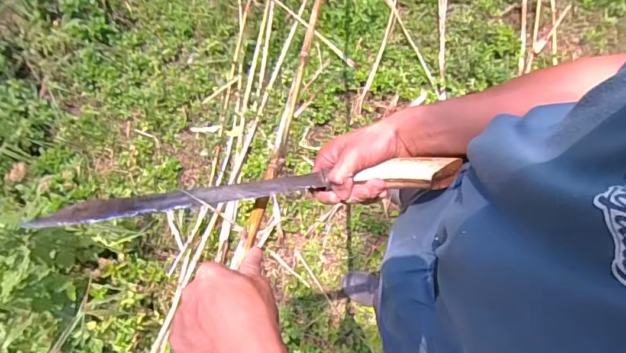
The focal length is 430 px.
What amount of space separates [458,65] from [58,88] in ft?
5.75

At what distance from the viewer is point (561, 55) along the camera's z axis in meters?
1.68

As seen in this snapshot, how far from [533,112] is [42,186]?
172.3 centimetres

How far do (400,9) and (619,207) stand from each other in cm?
204.9

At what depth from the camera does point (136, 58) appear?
1.96m

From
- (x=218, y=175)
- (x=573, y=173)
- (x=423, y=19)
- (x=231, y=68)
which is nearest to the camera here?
(x=573, y=173)

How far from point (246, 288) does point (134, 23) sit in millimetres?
2110

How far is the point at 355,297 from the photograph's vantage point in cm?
138.6

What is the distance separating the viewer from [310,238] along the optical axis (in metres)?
1.48

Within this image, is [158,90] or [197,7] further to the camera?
[197,7]

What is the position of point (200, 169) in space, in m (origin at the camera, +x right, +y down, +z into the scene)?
(-0.415, -0.027, 1.566)

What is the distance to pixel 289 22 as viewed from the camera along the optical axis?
2.02m

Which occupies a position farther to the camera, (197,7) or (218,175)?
(197,7)

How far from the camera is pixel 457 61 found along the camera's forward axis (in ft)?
5.79

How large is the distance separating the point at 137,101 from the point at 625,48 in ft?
6.61

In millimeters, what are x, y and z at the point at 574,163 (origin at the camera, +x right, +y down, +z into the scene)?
(153, -8, 249)

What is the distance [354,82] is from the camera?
5.813 ft

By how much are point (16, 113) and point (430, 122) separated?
1.98 meters

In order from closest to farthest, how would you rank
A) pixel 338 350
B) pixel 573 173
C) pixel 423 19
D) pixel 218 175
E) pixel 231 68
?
pixel 573 173 → pixel 338 350 → pixel 218 175 → pixel 231 68 → pixel 423 19

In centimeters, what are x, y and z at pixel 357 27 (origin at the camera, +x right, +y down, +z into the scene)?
(20.5, -69.2, 197.9)

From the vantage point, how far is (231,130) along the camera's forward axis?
1.60 meters

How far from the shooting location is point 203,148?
1577 mm

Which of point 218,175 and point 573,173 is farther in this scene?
point 218,175
